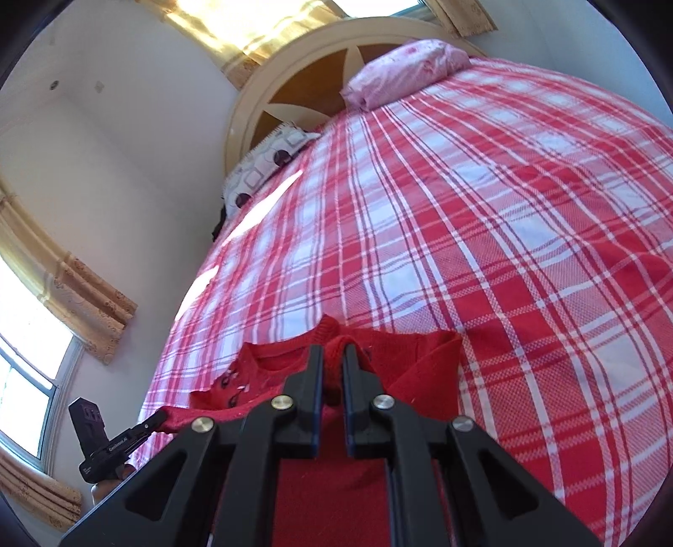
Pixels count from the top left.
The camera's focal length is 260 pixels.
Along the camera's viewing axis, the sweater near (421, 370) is 184 mm out.
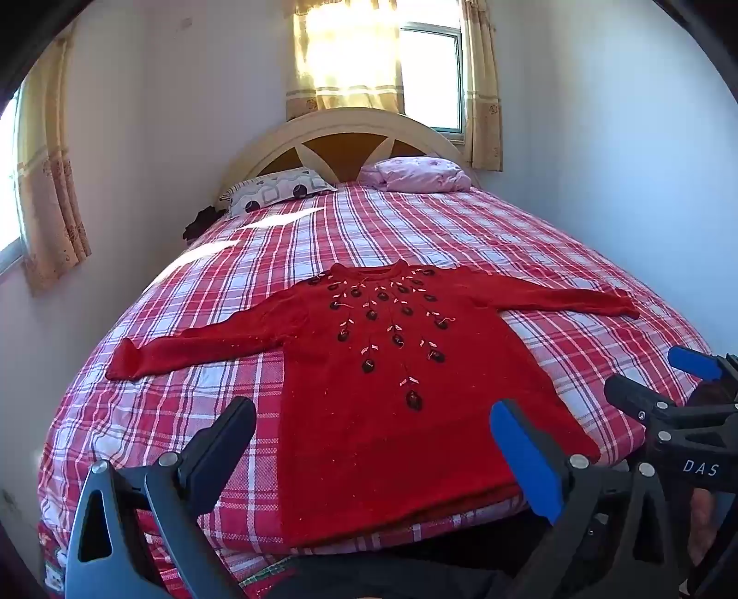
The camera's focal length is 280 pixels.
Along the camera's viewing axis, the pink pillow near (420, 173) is 1383 mm out.
